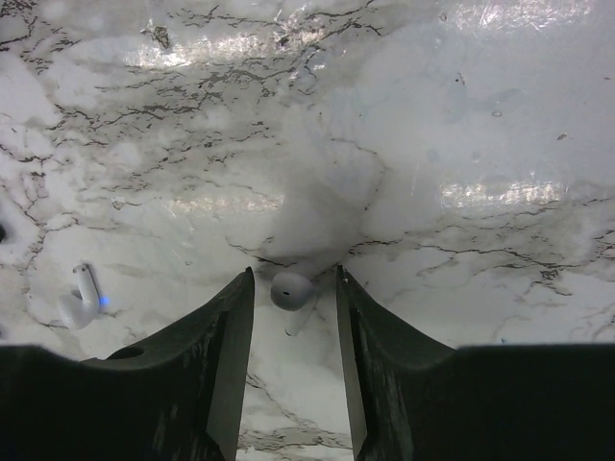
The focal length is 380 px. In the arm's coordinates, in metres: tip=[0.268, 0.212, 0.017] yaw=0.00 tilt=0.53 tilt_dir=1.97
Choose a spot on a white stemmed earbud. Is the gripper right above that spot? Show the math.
White stemmed earbud: at (78, 312)
Going straight down, the gripper lands at: (297, 277)
Error right in the image ~ -0.102 m
Error up in the image ~ -0.024 m
Image right, in the arm's axes = (cos(yaw), sin(yaw)) = (cos(0.00), sin(0.00)) = (1.000, 0.000)
Image up, in the arm's axes = (-sin(yaw), cos(yaw)) = (0.000, 1.000)
Move = error right * image right + error up * image up = -0.102 * (1.000, 0.000) + (-0.024) * (0.000, 1.000) = (-0.102, -0.024) m
New position = tip + move = (0.268, 0.212) + (-0.102, -0.024) = (0.166, 0.188) m
Length of the move = sqrt((-0.102)**2 + (-0.024)**2) = 0.105 m
Lined up (within 0.02 m)? 0.105 >= 0.02, so no
